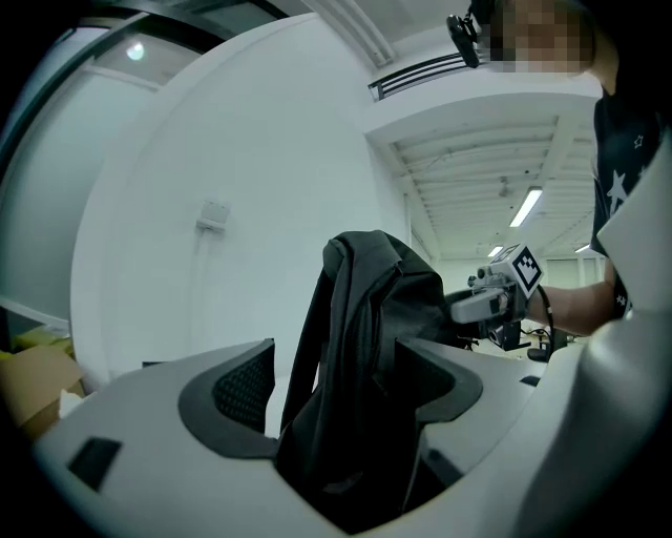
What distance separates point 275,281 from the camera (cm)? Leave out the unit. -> 57.4
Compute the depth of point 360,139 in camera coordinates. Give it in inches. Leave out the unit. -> 44.4
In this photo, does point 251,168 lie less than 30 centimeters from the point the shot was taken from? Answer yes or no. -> No.
